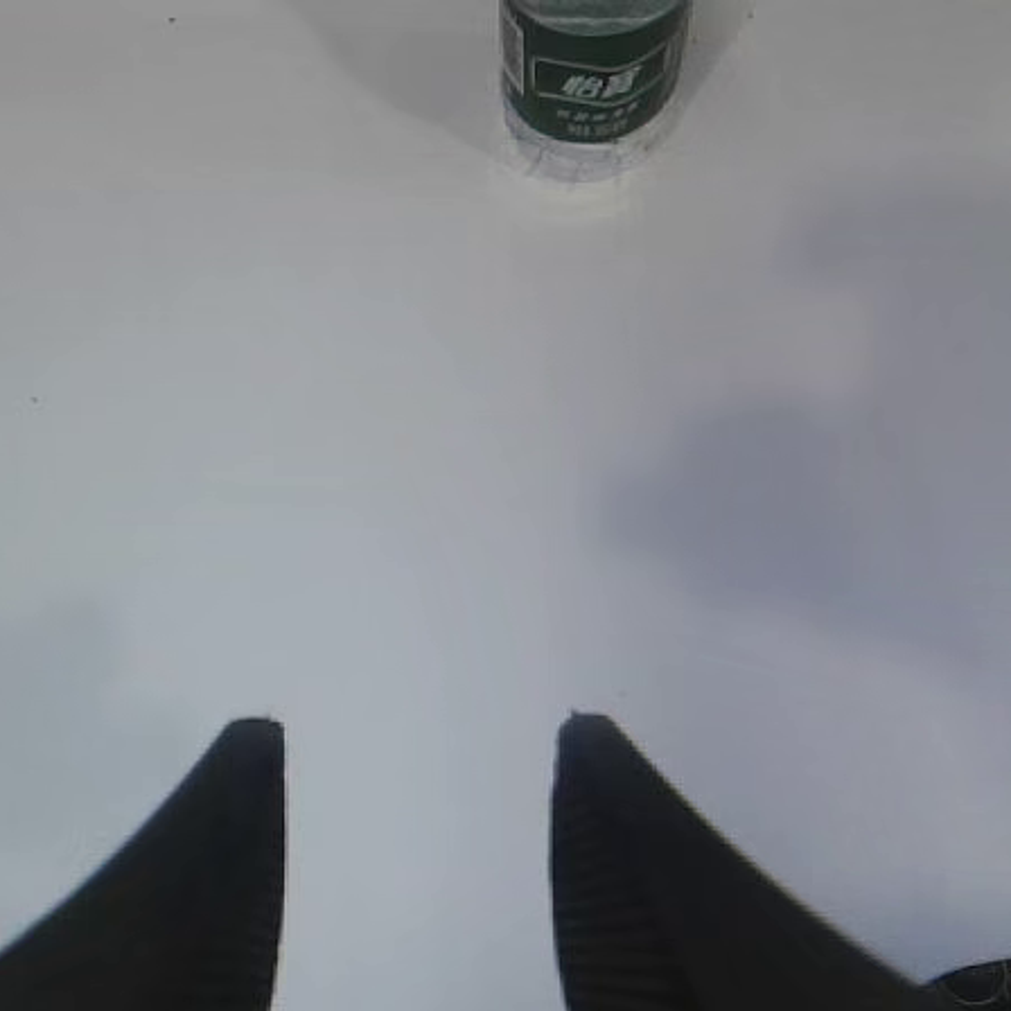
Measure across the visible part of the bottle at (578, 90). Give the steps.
True span ≈ 5.4 cm
Opposite edges: (504, 90), (673, 90)
Apparent span = 673 − 504 = 169 px
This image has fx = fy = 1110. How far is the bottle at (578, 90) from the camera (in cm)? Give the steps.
Distance from the camera = focal length × true span ÷ apparent span = 1110 × 5.4 ÷ 169 = 35.5 cm
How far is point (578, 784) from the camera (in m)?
0.103
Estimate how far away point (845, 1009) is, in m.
0.067
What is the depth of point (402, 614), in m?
0.361
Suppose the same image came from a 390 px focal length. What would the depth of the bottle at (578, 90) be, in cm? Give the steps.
Distance from the camera = focal length × true span ÷ apparent span = 390 × 5.4 ÷ 169 = 12.5 cm
